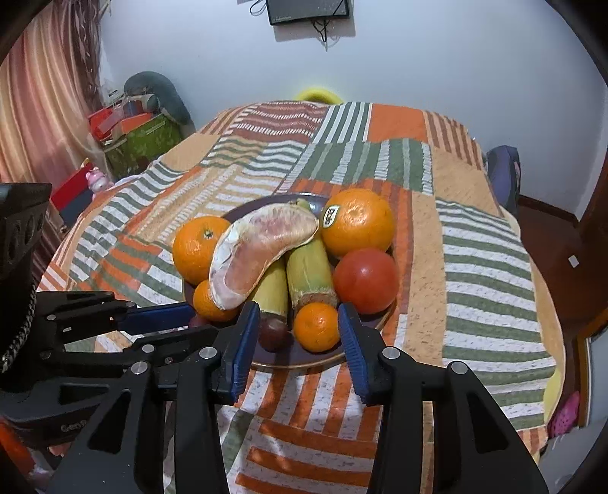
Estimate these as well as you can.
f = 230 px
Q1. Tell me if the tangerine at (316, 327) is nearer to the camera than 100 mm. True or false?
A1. False.

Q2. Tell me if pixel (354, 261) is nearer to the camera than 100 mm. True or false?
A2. False.

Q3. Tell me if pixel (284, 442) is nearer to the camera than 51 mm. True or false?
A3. False.

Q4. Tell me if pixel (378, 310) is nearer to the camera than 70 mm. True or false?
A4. False.

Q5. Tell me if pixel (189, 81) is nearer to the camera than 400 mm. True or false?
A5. False.

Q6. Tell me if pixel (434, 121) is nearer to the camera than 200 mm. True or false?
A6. False.

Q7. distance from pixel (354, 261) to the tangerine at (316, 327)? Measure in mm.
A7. 51 mm.

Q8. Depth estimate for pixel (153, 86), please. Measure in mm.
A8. 1001 mm.

